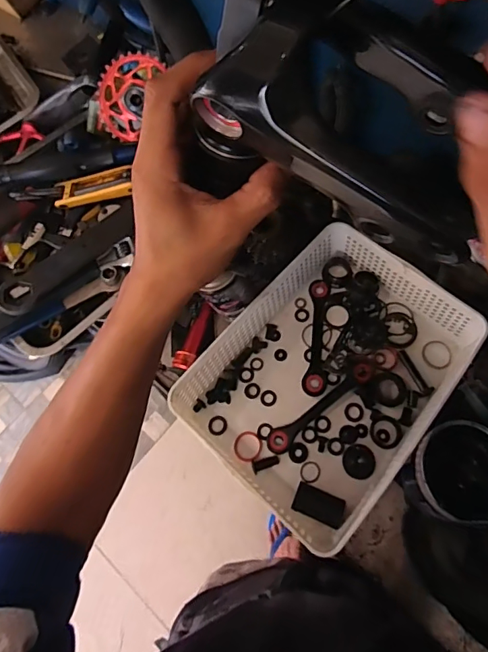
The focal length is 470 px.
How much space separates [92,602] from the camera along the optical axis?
1.55m

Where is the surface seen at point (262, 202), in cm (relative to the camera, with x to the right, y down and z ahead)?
(1.2, -7.3, 26.6)

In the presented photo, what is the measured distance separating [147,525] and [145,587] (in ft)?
0.48

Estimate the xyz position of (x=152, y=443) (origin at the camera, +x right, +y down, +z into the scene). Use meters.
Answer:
(-0.270, 0.344, 1.528)

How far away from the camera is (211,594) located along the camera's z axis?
61.3 cm

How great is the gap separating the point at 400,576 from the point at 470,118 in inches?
21.96

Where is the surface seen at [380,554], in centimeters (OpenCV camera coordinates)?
(16.3, 26.2, 57.7)

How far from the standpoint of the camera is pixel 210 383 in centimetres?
63.3

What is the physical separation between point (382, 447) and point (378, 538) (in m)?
0.10

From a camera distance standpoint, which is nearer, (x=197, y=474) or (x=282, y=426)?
(x=282, y=426)

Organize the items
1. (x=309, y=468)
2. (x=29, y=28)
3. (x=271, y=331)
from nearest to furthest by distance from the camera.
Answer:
(x=309, y=468) → (x=271, y=331) → (x=29, y=28)

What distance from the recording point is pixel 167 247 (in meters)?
0.28

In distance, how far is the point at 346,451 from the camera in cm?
58.7

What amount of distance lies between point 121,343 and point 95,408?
5.4cm

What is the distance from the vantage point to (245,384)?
0.63m

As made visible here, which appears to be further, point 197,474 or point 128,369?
point 197,474

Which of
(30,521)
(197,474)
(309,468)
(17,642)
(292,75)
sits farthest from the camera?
(197,474)

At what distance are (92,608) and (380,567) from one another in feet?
4.13

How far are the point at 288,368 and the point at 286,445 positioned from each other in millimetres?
96

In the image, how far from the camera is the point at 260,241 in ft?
1.97

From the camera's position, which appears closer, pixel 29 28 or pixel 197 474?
pixel 29 28

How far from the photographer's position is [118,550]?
1412mm

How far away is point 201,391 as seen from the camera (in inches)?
24.81
